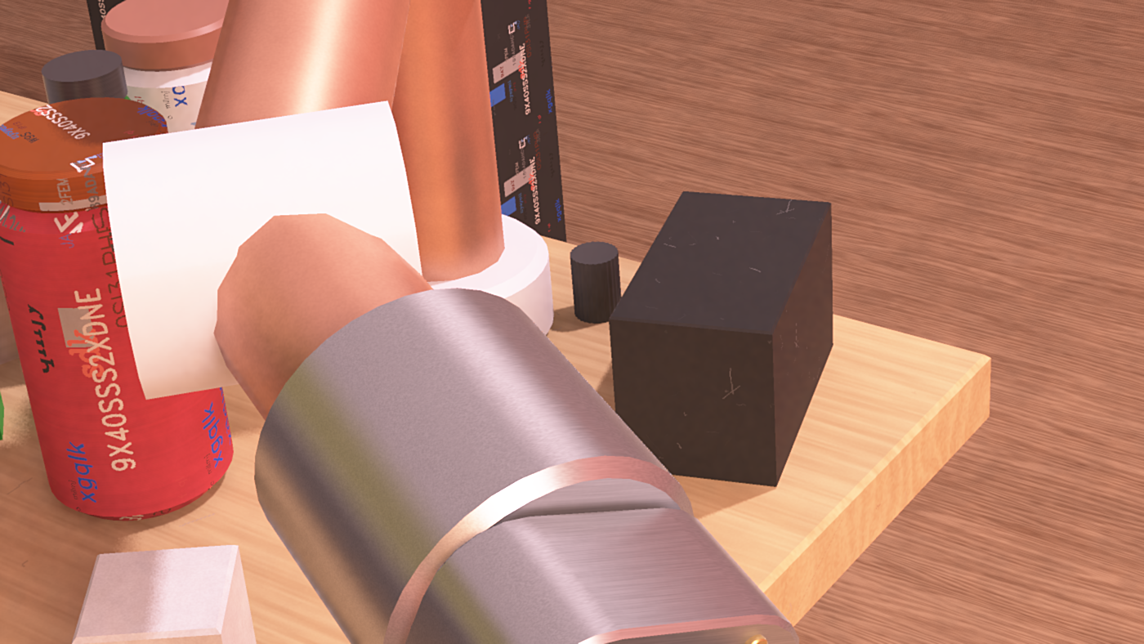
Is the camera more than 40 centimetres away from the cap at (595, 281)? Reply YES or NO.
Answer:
YES
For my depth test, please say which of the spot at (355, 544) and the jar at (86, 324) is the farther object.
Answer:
the jar at (86, 324)
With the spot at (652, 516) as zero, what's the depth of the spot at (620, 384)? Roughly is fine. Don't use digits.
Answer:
thirty-two centimetres
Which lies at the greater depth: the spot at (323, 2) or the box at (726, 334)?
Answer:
the box at (726, 334)
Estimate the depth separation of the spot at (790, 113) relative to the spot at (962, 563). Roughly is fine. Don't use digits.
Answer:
ninety-one centimetres
